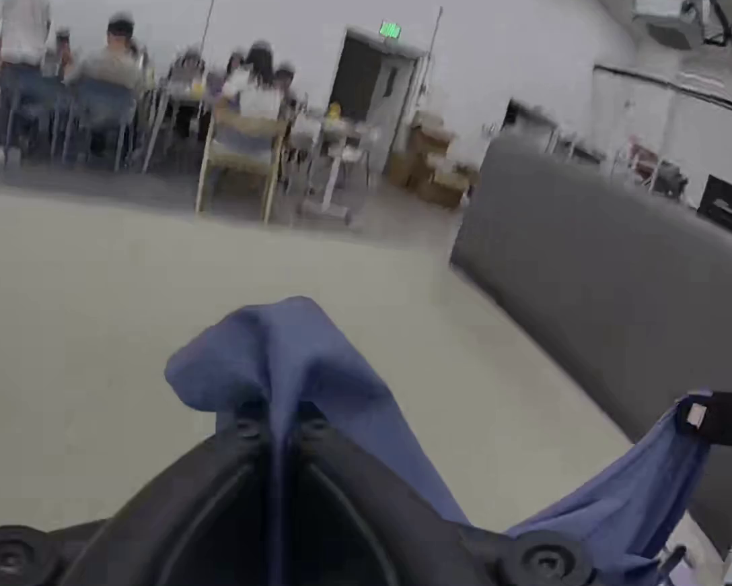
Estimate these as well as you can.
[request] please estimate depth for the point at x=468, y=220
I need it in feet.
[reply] 4.6 feet.
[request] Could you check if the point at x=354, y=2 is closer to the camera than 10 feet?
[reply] No.
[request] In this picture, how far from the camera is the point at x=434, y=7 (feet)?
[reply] 17.4 feet.
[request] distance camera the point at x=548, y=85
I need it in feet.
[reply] 23.3 feet.
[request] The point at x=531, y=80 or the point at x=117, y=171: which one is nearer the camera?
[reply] The point at x=117, y=171.
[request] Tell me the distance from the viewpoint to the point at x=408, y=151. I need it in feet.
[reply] 19.9 feet.
